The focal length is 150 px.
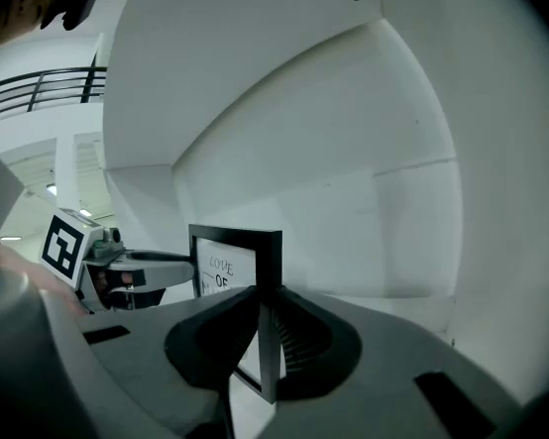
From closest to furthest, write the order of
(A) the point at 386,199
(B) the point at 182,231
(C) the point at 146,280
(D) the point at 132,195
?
1. (C) the point at 146,280
2. (A) the point at 386,199
3. (D) the point at 132,195
4. (B) the point at 182,231

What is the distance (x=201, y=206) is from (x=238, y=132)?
0.28 m

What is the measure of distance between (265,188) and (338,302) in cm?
25.7

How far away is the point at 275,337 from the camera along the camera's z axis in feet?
0.38

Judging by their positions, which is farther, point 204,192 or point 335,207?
point 204,192

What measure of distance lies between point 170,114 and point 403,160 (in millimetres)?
421

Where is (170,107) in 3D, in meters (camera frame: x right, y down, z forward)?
(-0.202, -0.218, 0.211)

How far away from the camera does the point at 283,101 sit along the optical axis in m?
0.23

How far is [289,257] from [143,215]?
472 millimetres

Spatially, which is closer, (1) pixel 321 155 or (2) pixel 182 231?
(1) pixel 321 155

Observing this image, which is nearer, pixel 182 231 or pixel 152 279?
pixel 152 279

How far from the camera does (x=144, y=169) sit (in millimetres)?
392

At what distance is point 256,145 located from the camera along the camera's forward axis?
287 millimetres

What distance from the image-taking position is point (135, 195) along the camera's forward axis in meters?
0.37

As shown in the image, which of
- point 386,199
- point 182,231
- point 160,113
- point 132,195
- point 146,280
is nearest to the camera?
point 146,280

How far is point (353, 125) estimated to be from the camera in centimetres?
18.2

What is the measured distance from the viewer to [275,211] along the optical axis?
30.3 cm

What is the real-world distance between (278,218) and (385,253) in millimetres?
199

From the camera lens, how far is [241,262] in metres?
0.12

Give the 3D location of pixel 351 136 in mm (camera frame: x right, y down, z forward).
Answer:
(115, -121, 189)

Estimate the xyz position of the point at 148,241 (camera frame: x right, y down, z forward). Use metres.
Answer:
(-0.409, 0.076, 0.396)

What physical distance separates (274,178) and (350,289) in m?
0.25

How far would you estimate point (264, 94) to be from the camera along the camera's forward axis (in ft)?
0.79
